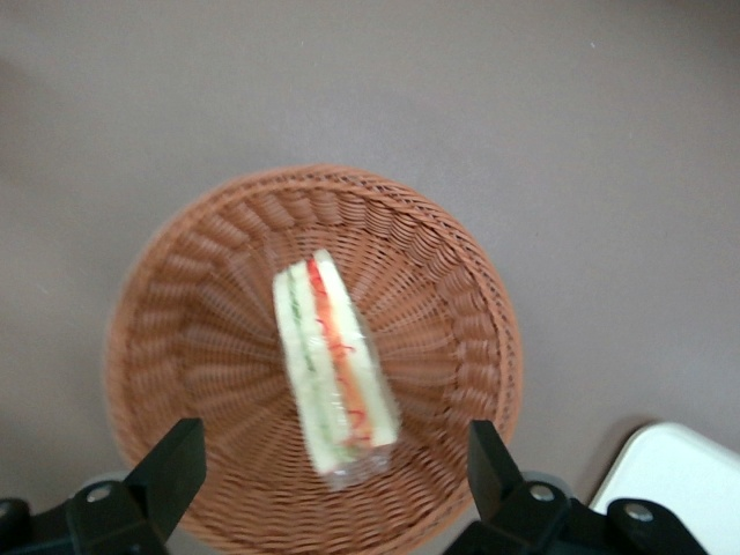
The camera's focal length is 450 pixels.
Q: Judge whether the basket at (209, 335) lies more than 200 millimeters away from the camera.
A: Yes.
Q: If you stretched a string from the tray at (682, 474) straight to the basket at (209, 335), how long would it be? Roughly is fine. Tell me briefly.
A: The distance is about 414 millimeters.
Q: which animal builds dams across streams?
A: a beaver
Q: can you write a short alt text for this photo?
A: A wrapped sandwich lies in a round woven basket on a plain grey surface, with black gripper fingers in front.
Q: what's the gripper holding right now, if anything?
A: nothing, it's empty
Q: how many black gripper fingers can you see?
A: two
